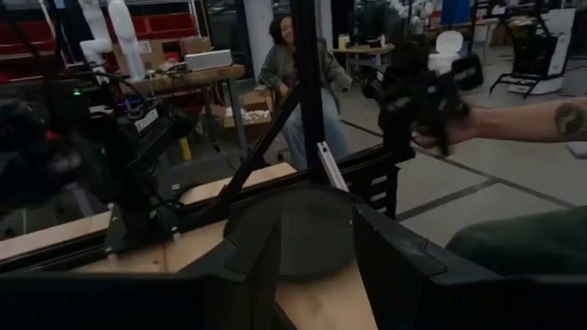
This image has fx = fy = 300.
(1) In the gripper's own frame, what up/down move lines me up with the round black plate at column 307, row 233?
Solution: down by 22.2 centimeters
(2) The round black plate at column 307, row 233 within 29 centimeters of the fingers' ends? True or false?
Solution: false
